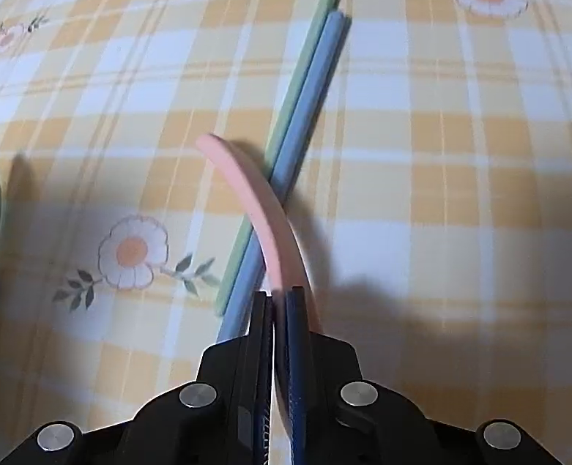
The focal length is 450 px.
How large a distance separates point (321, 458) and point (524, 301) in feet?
0.320

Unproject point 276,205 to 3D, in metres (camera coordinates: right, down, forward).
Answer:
(-0.003, -0.009, 0.152)

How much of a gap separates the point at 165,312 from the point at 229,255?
0.031 meters

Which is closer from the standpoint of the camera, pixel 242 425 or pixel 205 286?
pixel 242 425

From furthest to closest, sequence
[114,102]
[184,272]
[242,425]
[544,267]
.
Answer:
[114,102]
[184,272]
[544,267]
[242,425]

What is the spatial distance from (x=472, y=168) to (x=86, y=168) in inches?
6.35

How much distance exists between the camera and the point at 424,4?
19.3 centimetres

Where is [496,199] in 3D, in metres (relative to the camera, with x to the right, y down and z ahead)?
(0.075, -0.011, 0.149)

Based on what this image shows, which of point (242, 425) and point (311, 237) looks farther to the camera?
point (311, 237)

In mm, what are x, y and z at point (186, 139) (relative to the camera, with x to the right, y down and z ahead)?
(-42, -39, 184)

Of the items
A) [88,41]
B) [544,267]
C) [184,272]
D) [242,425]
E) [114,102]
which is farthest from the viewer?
[88,41]

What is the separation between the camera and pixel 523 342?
5.07 inches

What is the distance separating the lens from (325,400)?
8.2 centimetres

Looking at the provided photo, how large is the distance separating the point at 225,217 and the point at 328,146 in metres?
0.047

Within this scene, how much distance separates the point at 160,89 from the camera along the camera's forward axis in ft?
0.655

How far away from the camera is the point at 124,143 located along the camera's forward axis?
19.0cm

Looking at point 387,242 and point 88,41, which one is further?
point 88,41

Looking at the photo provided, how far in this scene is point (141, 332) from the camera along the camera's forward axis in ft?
0.504

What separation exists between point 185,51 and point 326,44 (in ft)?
0.233

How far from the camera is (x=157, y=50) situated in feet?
0.695

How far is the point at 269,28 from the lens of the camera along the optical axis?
0.203 meters

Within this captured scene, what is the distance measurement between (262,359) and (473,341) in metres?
0.076

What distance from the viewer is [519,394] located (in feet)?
0.402
